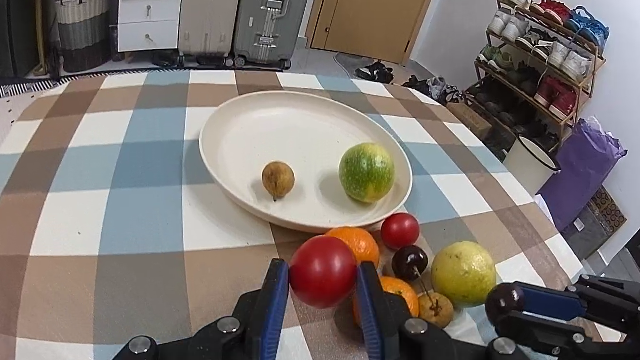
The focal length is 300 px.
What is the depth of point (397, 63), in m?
2.52
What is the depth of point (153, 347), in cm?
6.7
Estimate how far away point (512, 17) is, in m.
1.18
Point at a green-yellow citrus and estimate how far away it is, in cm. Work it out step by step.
Pixel: (366, 172)
Opposite edges: (348, 148), (384, 196)
Span in the image = sqrt((384 - 348)**2 + (196 - 148)**2) = 60 px
Actual span ~ 4.9 cm
Distance from the camera = focal length * actual span / span in the image = 300 * 4.9 / 60 = 24.5 cm
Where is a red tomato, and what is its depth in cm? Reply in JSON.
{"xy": [321, 278], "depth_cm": 11.7}
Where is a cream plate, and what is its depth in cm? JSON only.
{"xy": [243, 121], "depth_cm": 30.0}
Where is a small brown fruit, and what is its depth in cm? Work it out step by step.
Pixel: (278, 179)
Opposite edges: (267, 163), (288, 192)
Span in the image = sqrt((288 - 267)**2 + (192 - 163)**2) = 36 px
Actual span ~ 2.8 cm
Distance from the camera = focal length * actual span / span in the image = 300 * 2.8 / 36 = 23.3 cm
